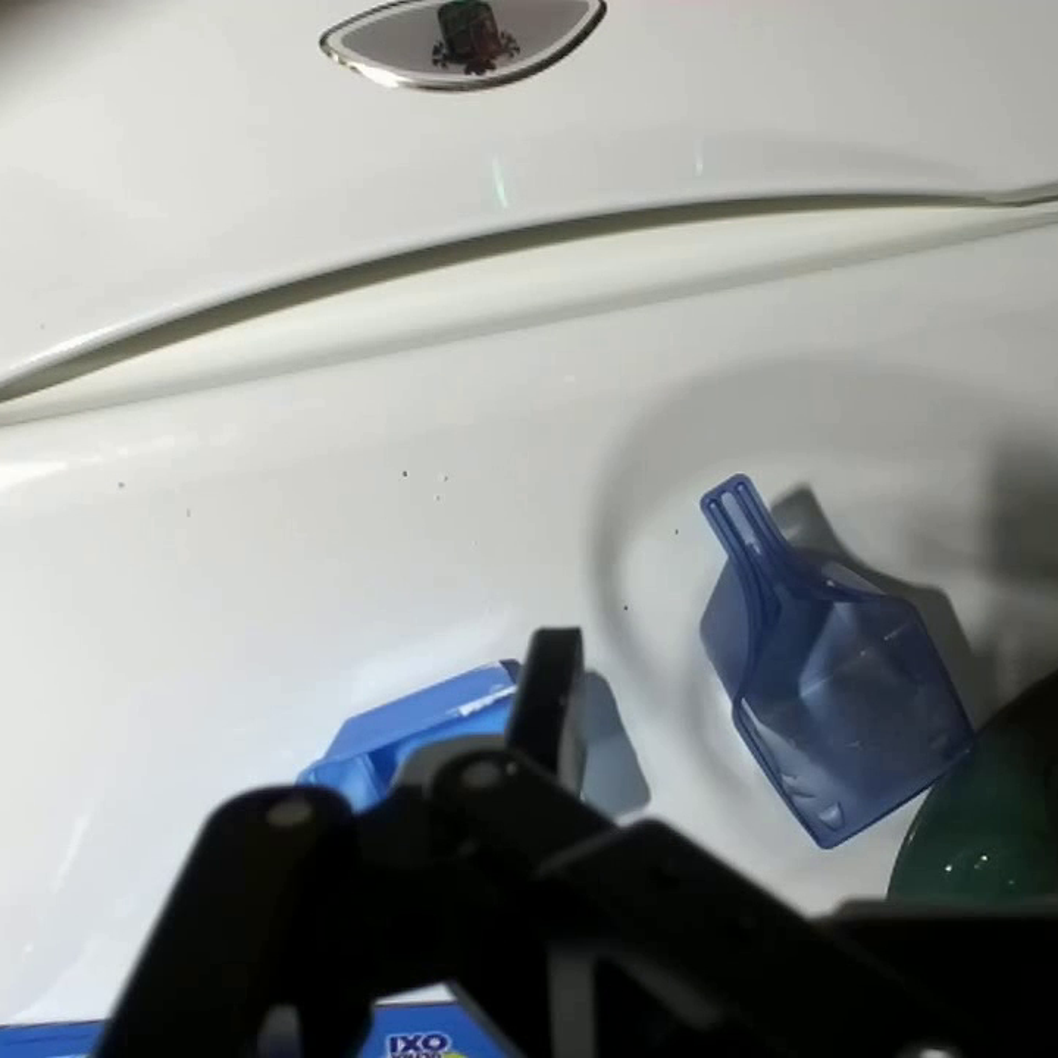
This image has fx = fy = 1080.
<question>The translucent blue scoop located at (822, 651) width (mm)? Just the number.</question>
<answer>58</answer>
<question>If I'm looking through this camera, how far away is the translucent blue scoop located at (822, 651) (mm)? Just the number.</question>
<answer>329</answer>
